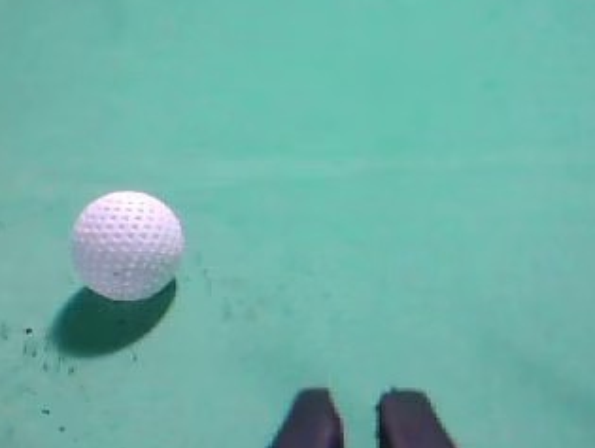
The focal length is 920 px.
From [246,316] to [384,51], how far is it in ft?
0.586

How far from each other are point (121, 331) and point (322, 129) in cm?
13.1

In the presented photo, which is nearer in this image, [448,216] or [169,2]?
[448,216]

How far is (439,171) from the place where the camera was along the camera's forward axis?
1.214 ft

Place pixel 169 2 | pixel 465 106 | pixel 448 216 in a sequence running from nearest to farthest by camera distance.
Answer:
1. pixel 448 216
2. pixel 465 106
3. pixel 169 2

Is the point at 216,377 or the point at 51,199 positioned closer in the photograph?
the point at 216,377

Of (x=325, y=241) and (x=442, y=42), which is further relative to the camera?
(x=442, y=42)

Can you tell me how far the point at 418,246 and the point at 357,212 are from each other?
0.107ft

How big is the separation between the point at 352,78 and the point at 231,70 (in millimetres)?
64

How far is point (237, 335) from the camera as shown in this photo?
0.321 meters

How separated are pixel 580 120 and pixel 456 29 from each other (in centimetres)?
10.0

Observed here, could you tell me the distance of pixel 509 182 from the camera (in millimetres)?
357

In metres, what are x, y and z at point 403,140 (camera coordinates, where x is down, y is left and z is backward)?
(-0.035, -0.045, -0.390)

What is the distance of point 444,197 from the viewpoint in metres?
0.357

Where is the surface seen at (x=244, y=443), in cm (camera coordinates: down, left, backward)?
(6.6, 1.6, -28.6)

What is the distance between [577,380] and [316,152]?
0.160m

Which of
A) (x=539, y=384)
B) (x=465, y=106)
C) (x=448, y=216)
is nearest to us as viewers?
(x=539, y=384)

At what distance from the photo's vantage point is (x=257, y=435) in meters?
0.287

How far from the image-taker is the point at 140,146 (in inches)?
16.66

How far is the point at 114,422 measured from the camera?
0.303 metres

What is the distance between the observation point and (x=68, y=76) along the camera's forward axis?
1.596 feet

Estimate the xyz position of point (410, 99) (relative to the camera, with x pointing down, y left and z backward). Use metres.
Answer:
(-0.056, -0.051, -0.413)

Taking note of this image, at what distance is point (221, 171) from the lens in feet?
1.305
